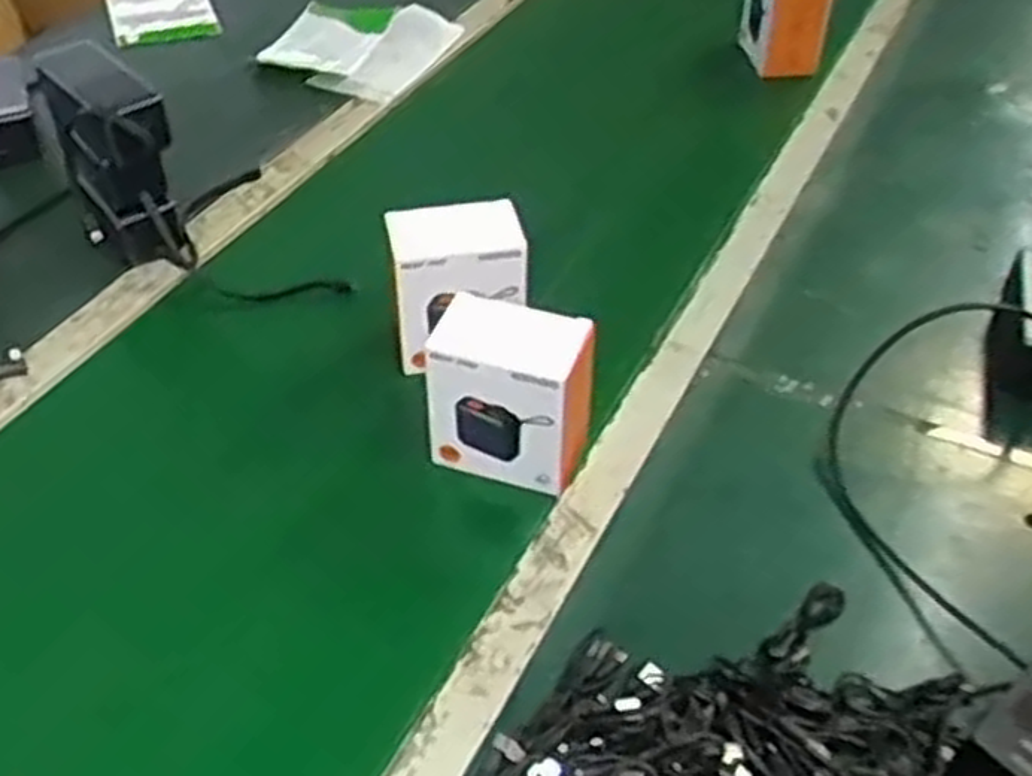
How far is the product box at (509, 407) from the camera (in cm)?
75.3
